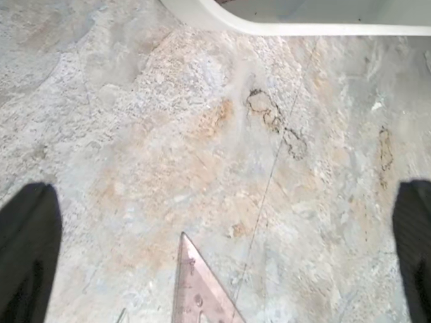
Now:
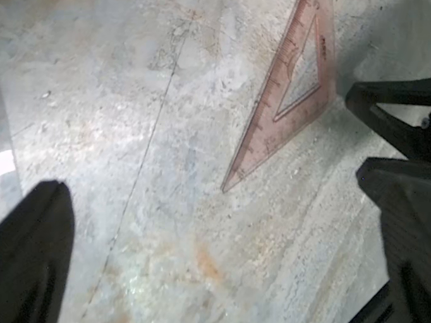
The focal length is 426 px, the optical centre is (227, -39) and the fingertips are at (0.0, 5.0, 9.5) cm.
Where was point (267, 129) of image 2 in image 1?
out of view
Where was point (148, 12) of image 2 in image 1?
[214, 268]
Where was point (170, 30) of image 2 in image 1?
[229, 280]
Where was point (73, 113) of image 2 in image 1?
out of view
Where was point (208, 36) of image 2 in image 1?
[257, 282]
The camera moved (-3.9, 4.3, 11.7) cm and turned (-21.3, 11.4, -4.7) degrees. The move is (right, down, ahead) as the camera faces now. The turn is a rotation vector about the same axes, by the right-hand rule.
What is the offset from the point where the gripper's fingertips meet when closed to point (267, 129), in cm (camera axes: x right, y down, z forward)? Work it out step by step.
In image 1: out of view, so can't triangulate
Depth by eye ~ 20.1 cm
Right of the camera ~ 1.9 cm
Down from the camera ~ 7.4 cm
From the fingertips = (right, down, depth) - fingertips = (1.9, 7.4, 20.1) - (0.0, 5.0, 9.5) = (1.9, 2.4, 10.6) cm
Between the fingers? no
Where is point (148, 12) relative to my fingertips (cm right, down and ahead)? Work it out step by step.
In image 1: (214, 268)
Lens distortion: small, but non-square pixels can throw off triangulation
Depth by eye ~ 14.9 cm
Right of the camera = (x - centre x) * depth / focal length = (148 - 227) * 14.9 / 426 = -2.8 cm
Down from the camera = (y - centre y) * depth / focal length = (12 - (-39)) * 14.9 / 426 = 1.8 cm
From the fingertips = (right, down, depth) - fingertips = (-2.8, 1.8, 14.9) - (0.0, 5.0, 9.5) = (-2.8, -3.2, 5.4) cm
Between the fingers? no
